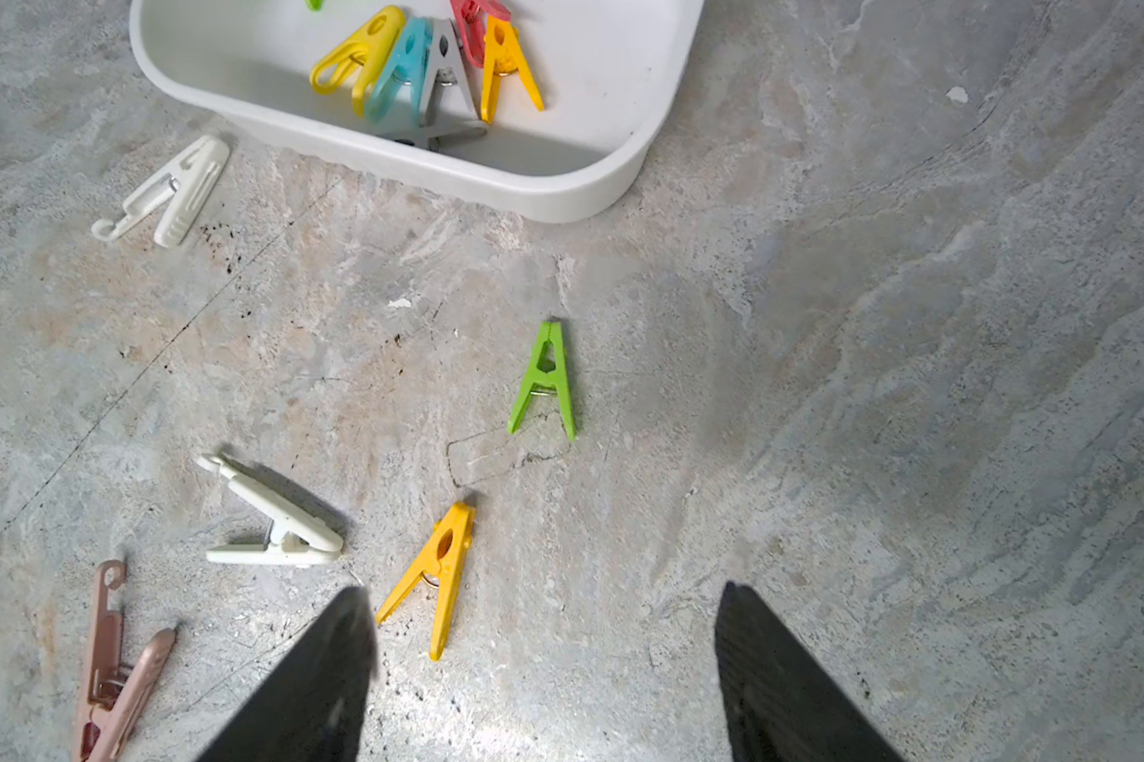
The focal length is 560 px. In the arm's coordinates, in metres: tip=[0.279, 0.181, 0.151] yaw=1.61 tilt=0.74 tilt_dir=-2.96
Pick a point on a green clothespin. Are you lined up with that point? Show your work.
Green clothespin: at (549, 374)
Where the gripper would land if lowered vertically: (580, 529)
Gap right in the image ≈ -0.013 m
Gap up in the image ≈ 0.060 m
Image right, in the arm's axes = (cos(yaw), sin(yaw)) = (cos(1.61), sin(1.61)) = (-0.039, 0.999)
Image up, in the arm's axes = (-sin(yaw), cos(yaw)) = (-0.999, -0.039)
Move = gap right × image right + gap up × image up = -0.013 × (-0.039, 0.999) + 0.060 × (-0.999, -0.039) = (-0.059, -0.015) m
Target = tip + move = (0.279, 0.181) + (-0.059, -0.015) = (0.220, 0.166) m
Length of the move = √((-0.059)² + (-0.015)²) = 0.061 m
Lined up (within 0.02 m)? 0.061 ≥ 0.02, so no
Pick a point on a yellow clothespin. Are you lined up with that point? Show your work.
Yellow clothespin: at (438, 564)
Where the gripper would land if lowered vertically: (580, 529)
Gap right in the image ≈ -0.058 m
Gap up in the image ≈ -0.013 m
Image right, in the arm's axes = (cos(yaw), sin(yaw)) = (cos(1.61), sin(1.61)) = (-0.039, 0.999)
Image up, in the arm's axes = (-sin(yaw), cos(yaw)) = (-0.999, -0.039)
Move = gap right × image right + gap up × image up = -0.058 × (-0.039, 0.999) + (-0.013) × (-0.999, -0.039) = (0.015, -0.057) m
Target = tip + move = (0.279, 0.181) + (0.015, -0.057) = (0.294, 0.124) m
Length of the move = √(0.015² + (-0.057)²) = 0.059 m
Lined up (within 0.02 m)? 0.059 ≥ 0.02, so no
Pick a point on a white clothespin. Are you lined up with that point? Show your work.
White clothespin: at (183, 184)
Where the gripper would land if lowered vertically: (580, 529)
Gap right in the image ≈ -0.210 m
Gap up in the image ≈ 0.157 m
Image right, in the arm's axes = (cos(yaw), sin(yaw)) = (cos(1.61), sin(1.61)) = (-0.039, 0.999)
Image up, in the arm's axes = (-sin(yaw), cos(yaw)) = (-0.999, -0.039)
Move = gap right × image right + gap up × image up = -0.210 × (-0.039, 0.999) + 0.157 × (-0.999, -0.039) = (-0.149, -0.216) m
Target = tip + move = (0.279, 0.181) + (-0.149, -0.216) = (0.130, -0.035) m
Length of the move = √((-0.149)² + (-0.216)²) = 0.262 m
Lined up (within 0.02 m)? 0.262 ≥ 0.02, so no
